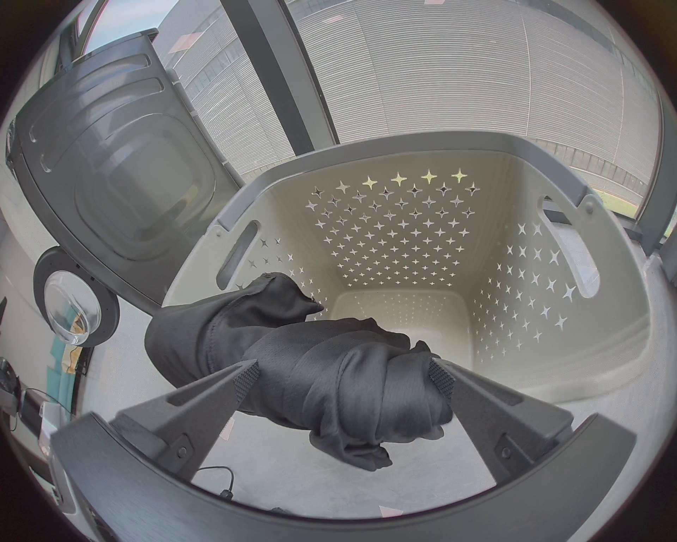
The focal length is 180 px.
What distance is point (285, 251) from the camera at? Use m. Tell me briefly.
In this image, the depth of point (285, 251) is roughly 0.309 metres.

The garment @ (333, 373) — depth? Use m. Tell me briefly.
The distance between the lens and the garment @ (333, 373) is 0.090 metres.

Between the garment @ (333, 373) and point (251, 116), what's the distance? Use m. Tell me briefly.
The actual distance between the garment @ (333, 373) and point (251, 116) is close to 0.780 metres.

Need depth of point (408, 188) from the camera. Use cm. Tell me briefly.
Relative to the camera, point (408, 188) sits at a depth of 23.7 centimetres.

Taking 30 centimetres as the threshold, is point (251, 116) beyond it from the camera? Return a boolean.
true

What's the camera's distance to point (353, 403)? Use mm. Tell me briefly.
The camera sees point (353, 403) at a depth of 80 millimetres.

